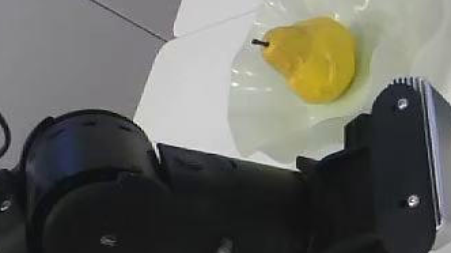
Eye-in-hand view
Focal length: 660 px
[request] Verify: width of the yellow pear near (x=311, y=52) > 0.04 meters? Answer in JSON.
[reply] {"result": true}
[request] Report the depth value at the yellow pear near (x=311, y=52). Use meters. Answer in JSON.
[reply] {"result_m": 0.553}
